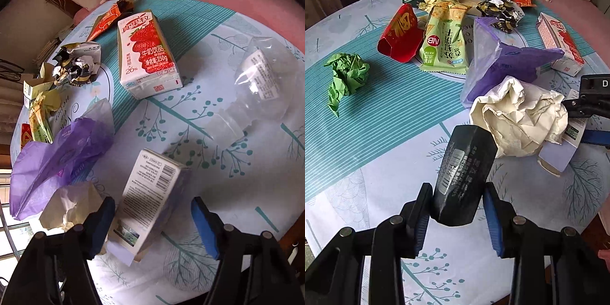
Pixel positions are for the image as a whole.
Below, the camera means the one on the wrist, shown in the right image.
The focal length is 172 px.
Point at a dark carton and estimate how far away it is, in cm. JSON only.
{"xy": [462, 176], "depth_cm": 10.5}
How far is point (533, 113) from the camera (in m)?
0.139
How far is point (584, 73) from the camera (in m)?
0.240
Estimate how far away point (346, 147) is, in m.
0.171
